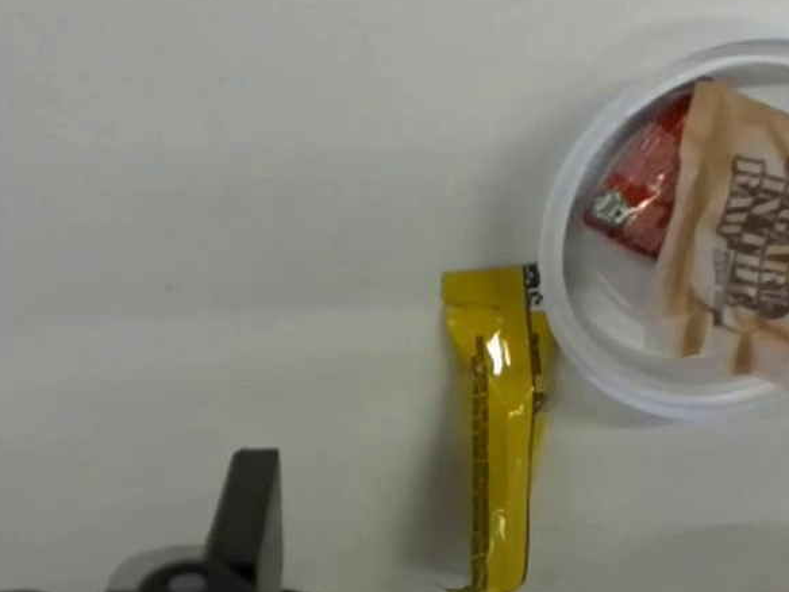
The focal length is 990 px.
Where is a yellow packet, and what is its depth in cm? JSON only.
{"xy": [495, 442], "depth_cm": 25.6}
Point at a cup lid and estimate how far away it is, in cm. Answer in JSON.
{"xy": [609, 300], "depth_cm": 25.0}
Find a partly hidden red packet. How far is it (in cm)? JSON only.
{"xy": [642, 180], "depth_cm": 22.0}
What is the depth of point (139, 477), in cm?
27.0
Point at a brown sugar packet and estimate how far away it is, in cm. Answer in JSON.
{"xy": [772, 226], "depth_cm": 21.4}
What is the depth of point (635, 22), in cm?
22.0
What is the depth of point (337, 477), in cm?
27.2
